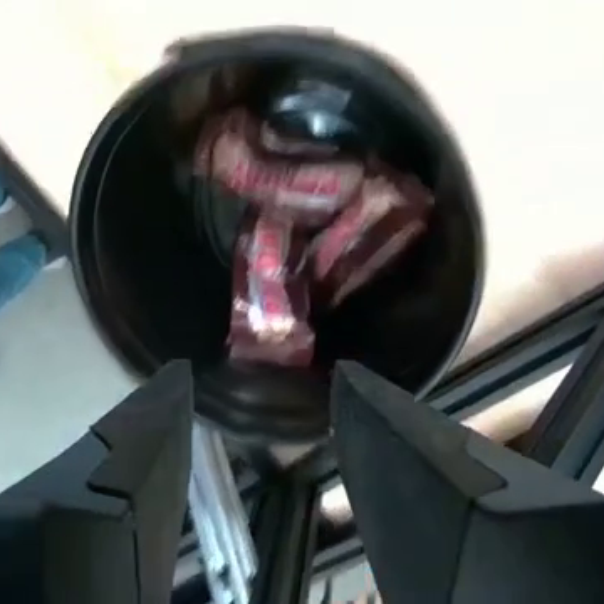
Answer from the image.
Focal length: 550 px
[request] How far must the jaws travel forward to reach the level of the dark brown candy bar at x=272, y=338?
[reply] Approx. 5.1 in
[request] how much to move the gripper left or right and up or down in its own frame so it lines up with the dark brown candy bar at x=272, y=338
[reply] 0.5 in to the right, 1.9 in down
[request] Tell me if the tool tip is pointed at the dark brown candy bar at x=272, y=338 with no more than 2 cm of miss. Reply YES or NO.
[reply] NO
